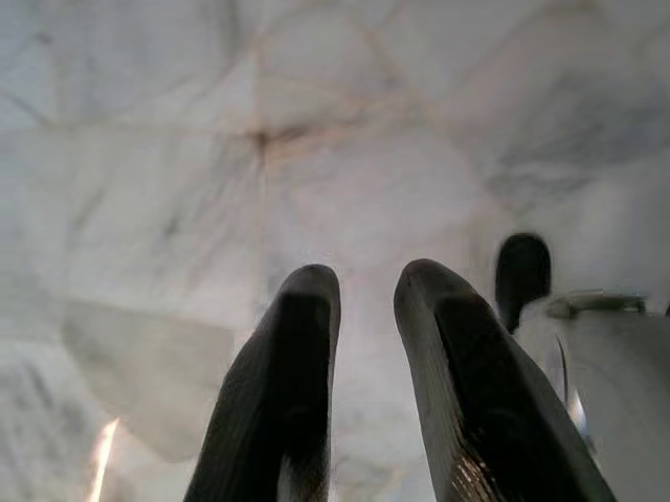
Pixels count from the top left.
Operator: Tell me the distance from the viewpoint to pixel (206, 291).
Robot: Around 750mm.
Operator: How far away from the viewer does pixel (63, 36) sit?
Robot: About 855mm.
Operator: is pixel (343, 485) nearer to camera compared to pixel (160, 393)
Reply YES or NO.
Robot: YES
